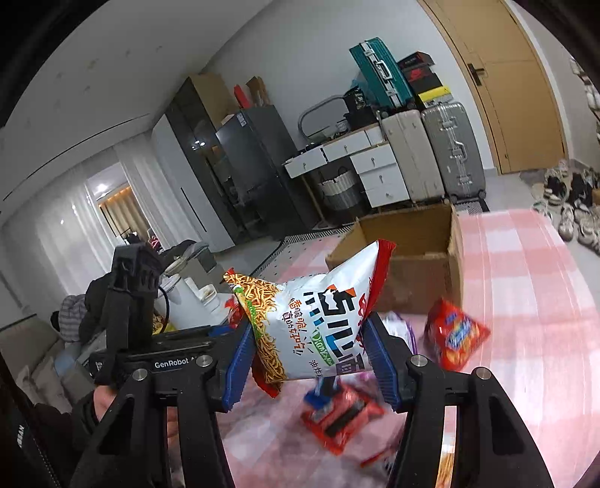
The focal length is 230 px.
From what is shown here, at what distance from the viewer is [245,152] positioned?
248.5cm

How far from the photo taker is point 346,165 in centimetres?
238.6

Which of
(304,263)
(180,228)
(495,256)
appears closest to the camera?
(495,256)

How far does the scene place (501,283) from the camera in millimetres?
307

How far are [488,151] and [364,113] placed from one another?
1446 mm

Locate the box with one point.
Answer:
[408,255]

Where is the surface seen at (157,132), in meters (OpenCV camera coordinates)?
(-2.606, -2.151, 2.861)

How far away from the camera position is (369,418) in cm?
24.2

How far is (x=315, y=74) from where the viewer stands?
6.799ft

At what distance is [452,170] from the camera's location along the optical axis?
1.70m

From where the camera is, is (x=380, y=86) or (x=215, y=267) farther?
(x=215, y=267)

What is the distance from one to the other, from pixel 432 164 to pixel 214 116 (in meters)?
2.61

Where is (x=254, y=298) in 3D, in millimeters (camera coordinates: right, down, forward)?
(-30, 21, 119)

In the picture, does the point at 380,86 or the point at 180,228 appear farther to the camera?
the point at 180,228

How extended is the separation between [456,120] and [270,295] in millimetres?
2197

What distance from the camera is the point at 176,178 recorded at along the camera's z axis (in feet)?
10.49

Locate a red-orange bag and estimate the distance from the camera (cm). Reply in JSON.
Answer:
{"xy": [455, 333], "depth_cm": 24.1}

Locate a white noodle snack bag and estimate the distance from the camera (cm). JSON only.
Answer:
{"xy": [315, 323], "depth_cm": 11.0}

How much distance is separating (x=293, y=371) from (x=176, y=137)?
3.84 metres

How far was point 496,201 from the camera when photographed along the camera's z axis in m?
1.50
